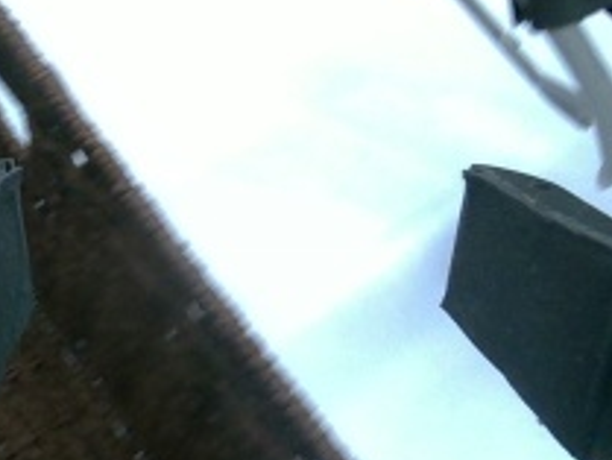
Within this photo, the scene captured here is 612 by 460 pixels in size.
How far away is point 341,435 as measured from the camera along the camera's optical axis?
0.919ft

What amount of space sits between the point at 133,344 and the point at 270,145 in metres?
0.189

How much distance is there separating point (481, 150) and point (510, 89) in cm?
7.9

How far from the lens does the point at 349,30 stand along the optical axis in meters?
0.459

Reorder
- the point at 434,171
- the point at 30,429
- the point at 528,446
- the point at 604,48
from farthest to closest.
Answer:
1. the point at 604,48
2. the point at 434,171
3. the point at 528,446
4. the point at 30,429

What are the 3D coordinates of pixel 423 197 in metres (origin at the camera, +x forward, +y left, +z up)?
(0.388, -0.066, 0.018)

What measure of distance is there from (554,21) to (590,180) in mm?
248

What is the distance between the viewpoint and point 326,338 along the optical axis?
1.003ft

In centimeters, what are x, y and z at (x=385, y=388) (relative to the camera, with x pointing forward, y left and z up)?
(30.3, -3.6, -7.4)

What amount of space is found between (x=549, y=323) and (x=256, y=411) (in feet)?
0.279

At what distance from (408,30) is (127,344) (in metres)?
0.359

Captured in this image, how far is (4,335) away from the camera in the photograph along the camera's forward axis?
0.096 m

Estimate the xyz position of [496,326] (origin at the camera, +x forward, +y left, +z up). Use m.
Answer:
(0.105, -0.029, -0.015)

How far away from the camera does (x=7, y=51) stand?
18.3cm

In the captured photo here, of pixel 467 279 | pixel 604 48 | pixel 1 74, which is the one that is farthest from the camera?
pixel 604 48

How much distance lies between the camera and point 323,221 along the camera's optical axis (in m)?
0.348

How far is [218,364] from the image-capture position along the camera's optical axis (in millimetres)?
162

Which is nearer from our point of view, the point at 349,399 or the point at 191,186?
the point at 349,399

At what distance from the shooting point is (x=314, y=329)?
0.306 m

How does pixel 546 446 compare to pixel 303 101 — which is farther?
pixel 303 101

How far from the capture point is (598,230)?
3.45 inches

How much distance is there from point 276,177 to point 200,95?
0.068 meters

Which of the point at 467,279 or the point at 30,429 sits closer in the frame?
the point at 467,279
